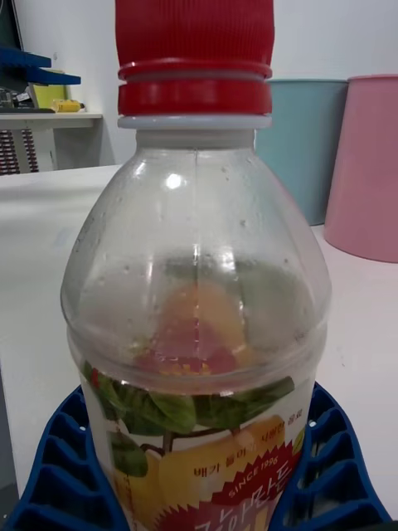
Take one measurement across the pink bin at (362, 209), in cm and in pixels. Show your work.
Real size ≈ 22.5 cm
Edge pixels: (361, 77), (361, 256)
Size in pixels = 256 − 77 = 179 px
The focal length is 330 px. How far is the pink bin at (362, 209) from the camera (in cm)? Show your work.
Distance from the camera = focal length × real size / size in pixels = 330 × 22.5 / 179 = 41.5 cm
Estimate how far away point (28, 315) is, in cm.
31.8
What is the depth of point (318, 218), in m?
0.552
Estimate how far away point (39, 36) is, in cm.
222.3
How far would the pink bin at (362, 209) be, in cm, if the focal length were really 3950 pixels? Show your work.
Distance from the camera = focal length × real size / size in pixels = 3950 × 22.5 / 179 = 496.5 cm
